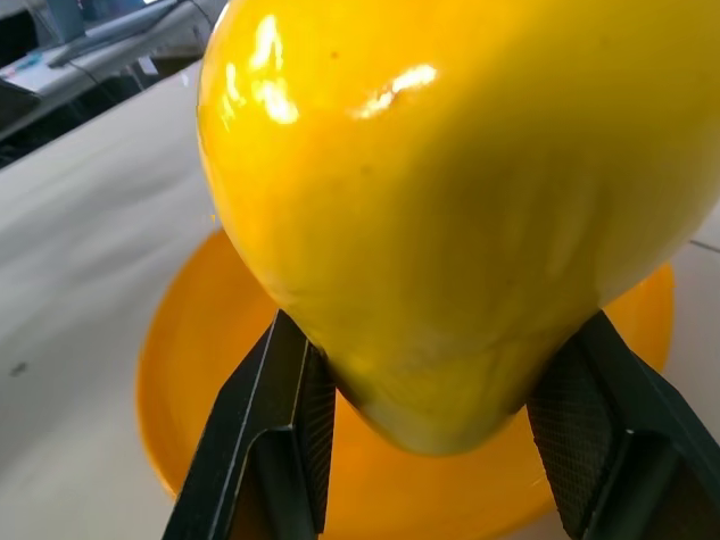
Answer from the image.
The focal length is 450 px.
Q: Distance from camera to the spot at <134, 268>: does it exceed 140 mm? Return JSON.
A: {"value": true}
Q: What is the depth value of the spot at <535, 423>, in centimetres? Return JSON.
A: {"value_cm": 7.8}
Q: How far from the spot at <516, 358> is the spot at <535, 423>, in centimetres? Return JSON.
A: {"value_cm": 2.3}
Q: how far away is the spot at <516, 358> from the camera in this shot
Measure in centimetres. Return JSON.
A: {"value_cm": 6.2}
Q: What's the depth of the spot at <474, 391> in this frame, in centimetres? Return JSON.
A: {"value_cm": 6.5}
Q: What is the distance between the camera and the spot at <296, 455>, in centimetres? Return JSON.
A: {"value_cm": 6.0}
